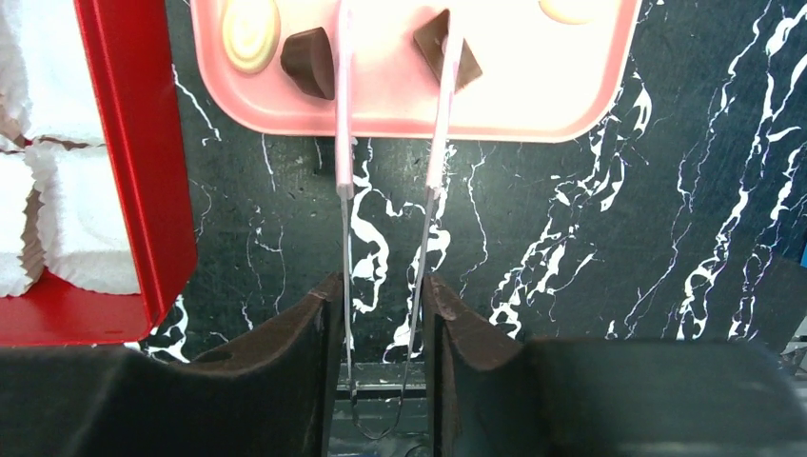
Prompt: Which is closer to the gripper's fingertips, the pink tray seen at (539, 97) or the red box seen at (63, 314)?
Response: the pink tray

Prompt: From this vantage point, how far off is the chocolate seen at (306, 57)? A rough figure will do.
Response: 0.19 meters

